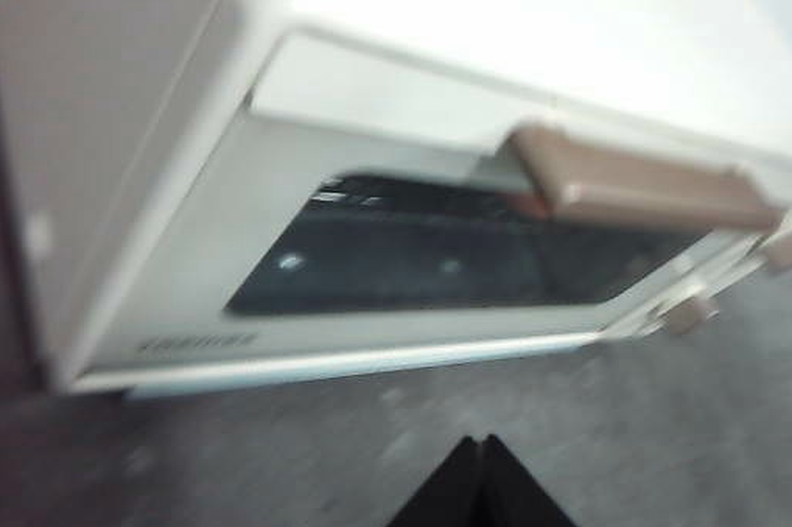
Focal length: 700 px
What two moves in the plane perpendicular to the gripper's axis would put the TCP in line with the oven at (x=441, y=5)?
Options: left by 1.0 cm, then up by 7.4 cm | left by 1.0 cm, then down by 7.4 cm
left by 1.0 cm, then up by 7.4 cm

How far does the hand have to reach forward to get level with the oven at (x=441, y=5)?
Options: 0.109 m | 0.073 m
0.073 m

